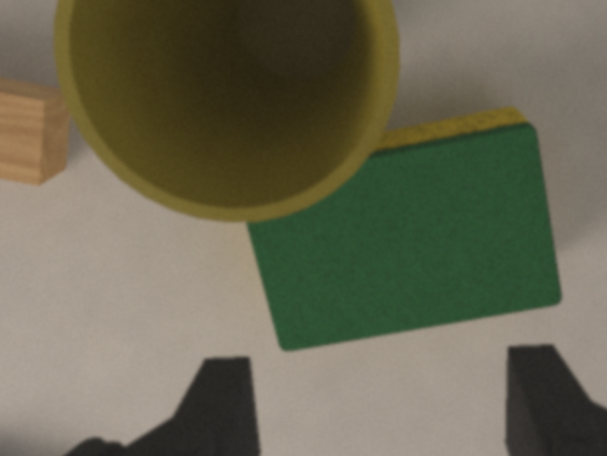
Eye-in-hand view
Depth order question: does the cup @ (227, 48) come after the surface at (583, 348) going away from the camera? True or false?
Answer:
False.
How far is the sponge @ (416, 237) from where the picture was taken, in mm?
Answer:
Approximately 219mm.
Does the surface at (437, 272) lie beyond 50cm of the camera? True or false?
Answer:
False.
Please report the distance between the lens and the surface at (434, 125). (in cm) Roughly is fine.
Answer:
Approximately 23cm.
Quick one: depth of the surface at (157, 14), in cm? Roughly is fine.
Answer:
Approximately 16cm.
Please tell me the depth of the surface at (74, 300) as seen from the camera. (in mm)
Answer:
Approximately 280mm.
